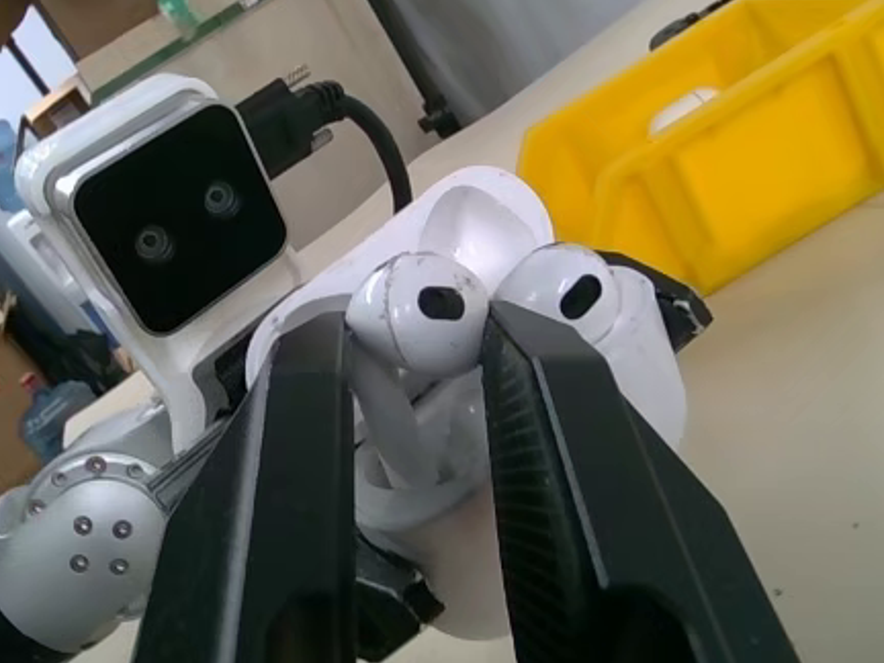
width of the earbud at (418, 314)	16 mm.
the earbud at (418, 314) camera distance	96 mm.
